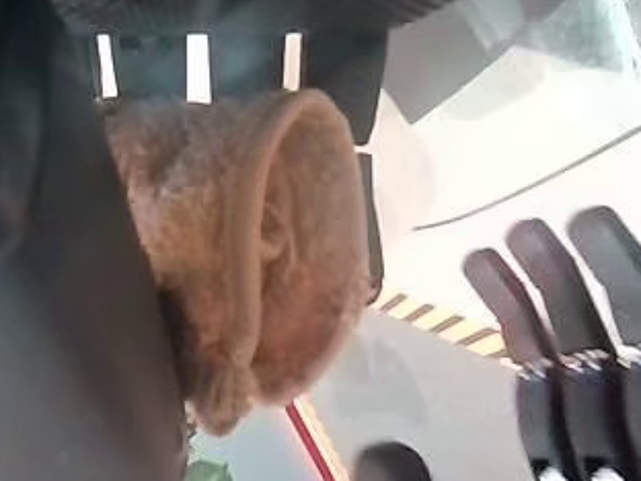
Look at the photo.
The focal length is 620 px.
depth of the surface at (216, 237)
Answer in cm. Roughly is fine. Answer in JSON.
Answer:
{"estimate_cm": 9}
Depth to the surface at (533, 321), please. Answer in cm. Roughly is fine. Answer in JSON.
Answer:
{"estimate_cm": 25}
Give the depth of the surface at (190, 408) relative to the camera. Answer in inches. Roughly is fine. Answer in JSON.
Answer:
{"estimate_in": 4}
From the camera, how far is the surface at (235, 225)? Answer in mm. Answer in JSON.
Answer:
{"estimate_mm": 88}
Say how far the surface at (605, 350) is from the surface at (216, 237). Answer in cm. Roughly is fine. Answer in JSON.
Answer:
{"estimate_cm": 18}
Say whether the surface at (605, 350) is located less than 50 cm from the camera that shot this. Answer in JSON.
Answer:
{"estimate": true}
